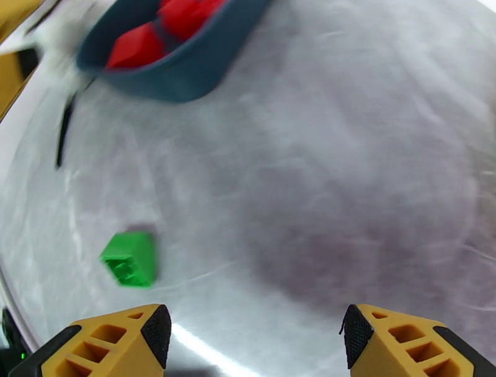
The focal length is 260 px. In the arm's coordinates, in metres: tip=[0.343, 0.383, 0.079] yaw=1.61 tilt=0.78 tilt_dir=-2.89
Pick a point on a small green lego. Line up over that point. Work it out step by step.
Small green lego: pixel (128, 255)
Going straight down, the gripper lands at: (281, 298)
Offset right in the picture ~ -0.093 m
Offset up in the picture ~ 0.025 m
Picture right, in the arm's axes = (cos(yaw), sin(yaw)) = (cos(1.61), sin(1.61)) = (-0.039, 0.999)
Picture up, in the arm's axes = (-sin(yaw), cos(yaw)) = (-0.999, -0.039)
Move = offset right * picture right + offset up * picture up = -0.093 * (-0.039, 0.999) + 0.025 * (-0.999, -0.039) = (-0.021, -0.094) m
Goal = tip + move = (0.343, 0.383) + (-0.021, -0.094) = (0.322, 0.289) m
Distance to move = sqrt((-0.021)**2 + (-0.094)**2) = 0.096 m
Lined up before moving (within 0.02 m)? 0.096 >= 0.02, so no
